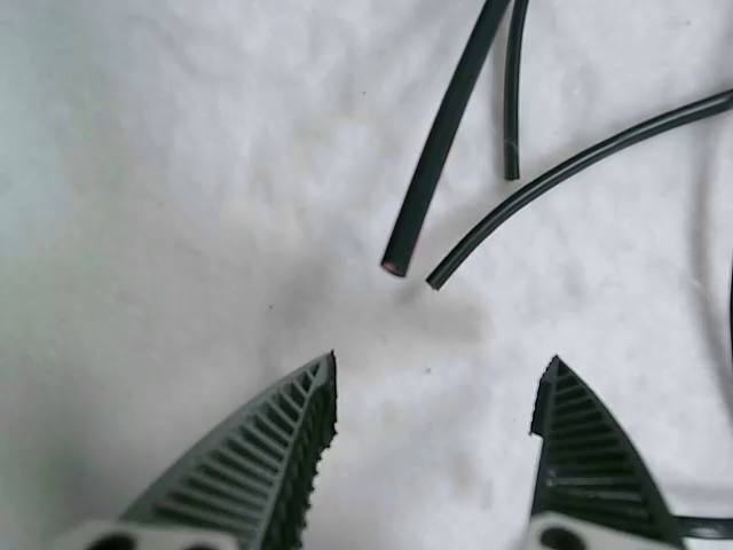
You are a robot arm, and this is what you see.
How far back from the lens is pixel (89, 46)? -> 14.6 cm
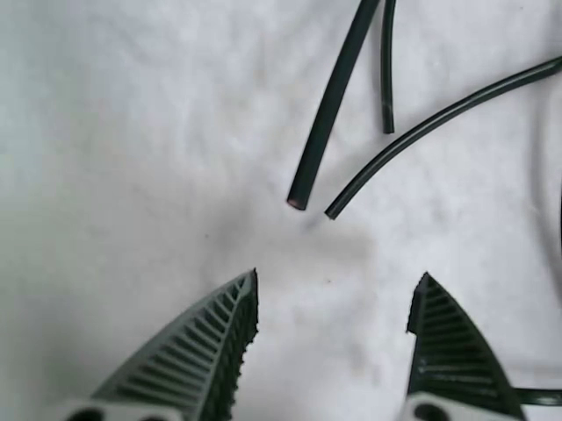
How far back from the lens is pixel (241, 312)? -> 10.5 cm
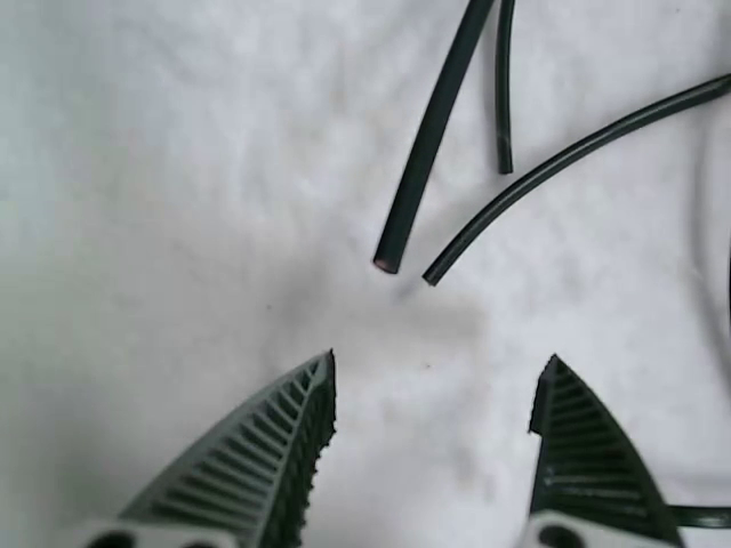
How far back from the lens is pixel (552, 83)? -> 13.1 cm
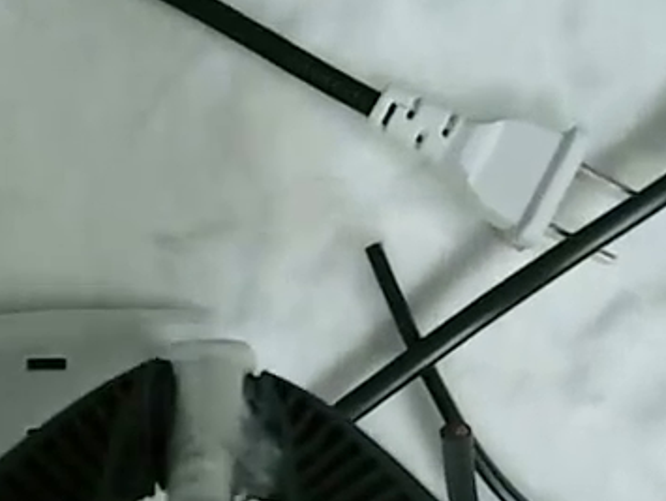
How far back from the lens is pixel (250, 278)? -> 16.4 cm
